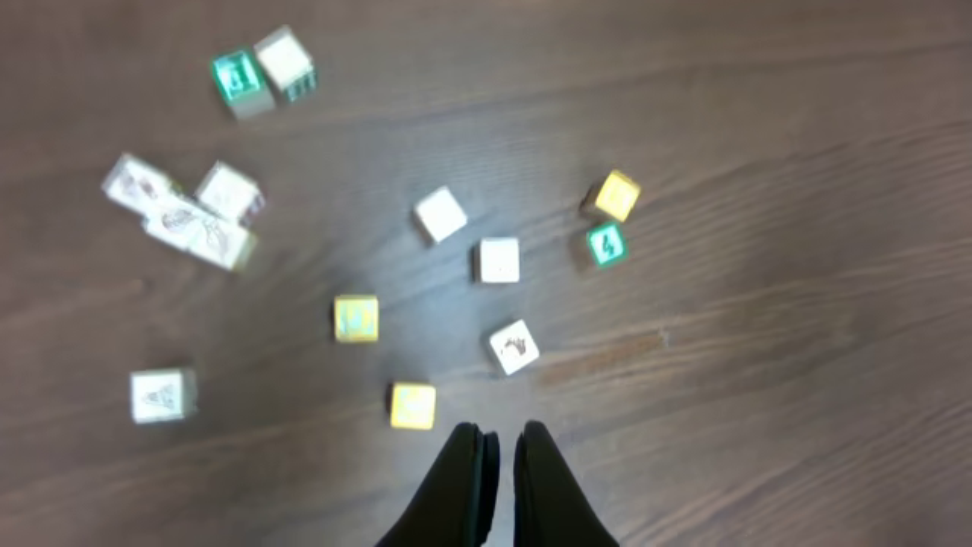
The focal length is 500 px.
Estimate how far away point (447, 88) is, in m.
0.406
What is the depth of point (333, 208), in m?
0.380
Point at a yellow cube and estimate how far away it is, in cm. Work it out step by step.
Pixel: (410, 403)
Endpoints: (411, 427), (414, 385)
Size in the image = sqrt((414 - 411)**2 + (427 - 385)**2) = 42 px
True size ~ 3.0 cm
Distance from the camera = focal length * true size / size in the image = 500 * 3.0 / 42 = 35.7 cm
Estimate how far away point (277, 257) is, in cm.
36.9
